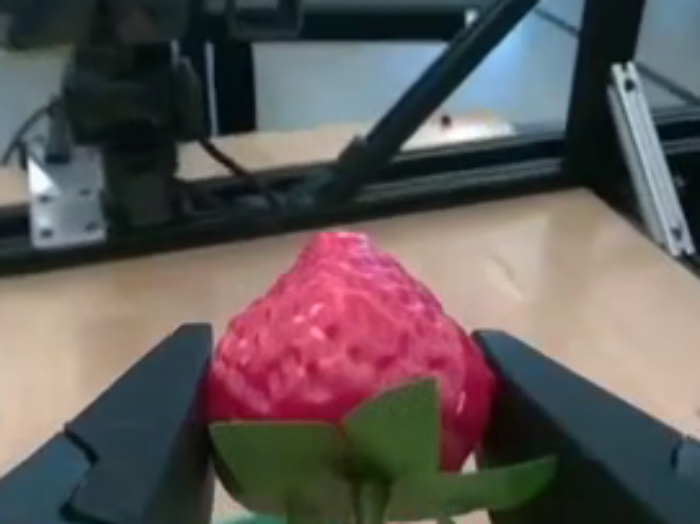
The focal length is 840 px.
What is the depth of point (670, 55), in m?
2.933
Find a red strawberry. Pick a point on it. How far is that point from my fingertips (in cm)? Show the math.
Where the fingertips would meet: pixel (360, 376), depth ≈ 11.0 cm
Red strawberry: pixel (347, 334), depth ≈ 8.5 cm
Forward = object depth − fingertip depth = 8.5 − 11.0 = -2.5 cm
Right of the fingertips ≈ -0.4 cm
Down from the fingertips ≈ -0.8 cm
Distance = √(forward² + right² + down²) = √((-2.5)² + (-0.4)² + (-0.8)²) = 2.7 cm
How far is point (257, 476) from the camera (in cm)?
8.6
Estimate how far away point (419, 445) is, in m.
0.080
